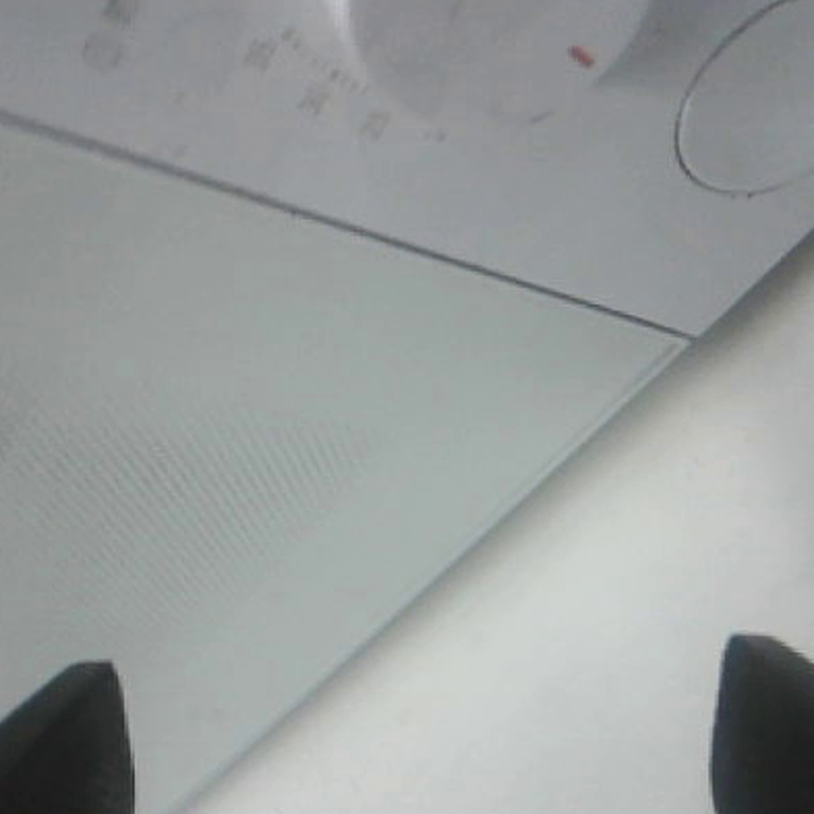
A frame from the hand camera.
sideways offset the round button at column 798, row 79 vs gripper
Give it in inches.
2.3 to the right
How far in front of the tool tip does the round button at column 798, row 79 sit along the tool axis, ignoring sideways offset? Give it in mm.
54
